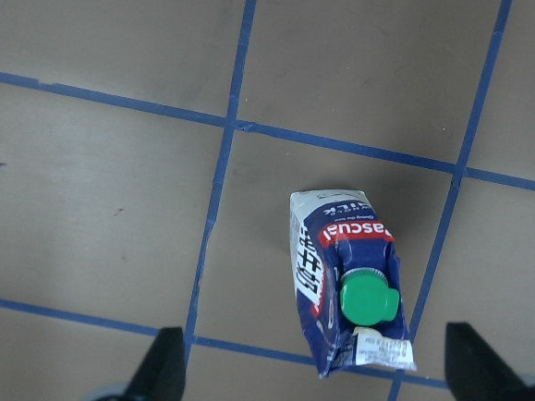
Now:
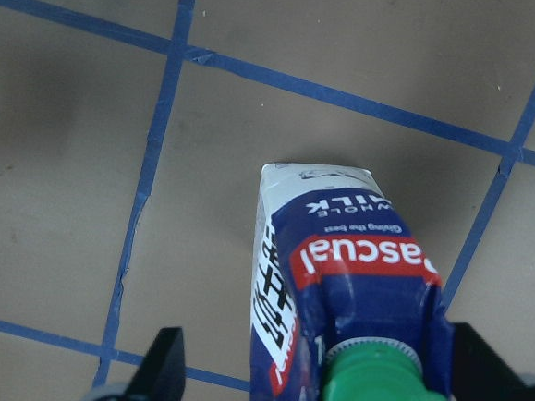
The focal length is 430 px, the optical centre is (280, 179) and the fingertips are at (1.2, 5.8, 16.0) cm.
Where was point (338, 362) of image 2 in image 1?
[345, 279]
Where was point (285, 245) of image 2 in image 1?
[315, 230]
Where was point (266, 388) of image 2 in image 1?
[310, 317]
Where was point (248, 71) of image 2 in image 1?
[277, 133]
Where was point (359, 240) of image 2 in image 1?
[352, 223]
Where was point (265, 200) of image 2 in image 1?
[297, 214]
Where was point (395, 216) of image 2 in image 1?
[371, 211]
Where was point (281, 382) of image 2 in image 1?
[318, 310]
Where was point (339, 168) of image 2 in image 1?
[341, 191]
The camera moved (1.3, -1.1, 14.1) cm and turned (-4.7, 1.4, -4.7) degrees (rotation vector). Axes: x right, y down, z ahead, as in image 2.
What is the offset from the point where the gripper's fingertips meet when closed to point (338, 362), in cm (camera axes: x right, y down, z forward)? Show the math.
Same point in image 1: (345, 279)
Lens distortion: small
Corrected for the turn = (345, 279) rotated by (4.7, -1.4, 4.7) degrees = (327, 247)
Shift in y = 247 - 362 = -115 px
Pixels from centre = 247 - 179 = 68 px
Depth = (focal length × move down - pixels from centre × move ahead) / shift = (430 × (-1.1) - 68 × 14.1) / (-115) = (-473 - 958.8) / (-115) = -1431.8 / (-115) = 12.5 cm
Right of the camera = (x - centre x) × depth / focal length = (338 - 280) × 12.5 / 430 = 1.7 cm
Down from the camera = (y - centre y) × depth / focal length = (362 - 179) × 12.5 / 430 = 5.3 cm
From the fingertips = (right, down, depth) - fingertips = (1.7, 5.3, 12.5) - (1.2, 5.8, 16.0) = (0.5, -0.5, -3.5) cm
Between the fingers? maybe
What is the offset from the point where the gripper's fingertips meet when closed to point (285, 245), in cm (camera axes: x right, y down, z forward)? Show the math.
Same point in image 1: (315, 230)
Lens distortion: small
Corrected for the turn = (315, 230) rotated by (4.7, -1.4, 4.7) degrees = (301, 197)
Shift in y = 197 - 245 = -48 px
Pixels from centre = 197 - 179 = 18 px
Depth = (focal length × move down - pixels from centre × move ahead) / shift = (430 × (-1.1) - 18 × 14.1) / (-48) = (-473 - 253.8) / (-48) = -726.8 / (-48) = 15.1 cm
Right of the camera = (x - centre x) × depth / focal length = (285 - 280) × 15.1 / 430 = 0.2 cm
Down from the camera = (y - centre y) × depth / focal length = (245 - 179) × 15.1 / 430 = 2.3 cm
From the fingertips = (right, down, depth) - fingertips = (0.2, 2.3, 15.1) - (1.2, 5.8, 16.0) = (-1.0, -3.5, -0.9) cm
Between the fingers? no
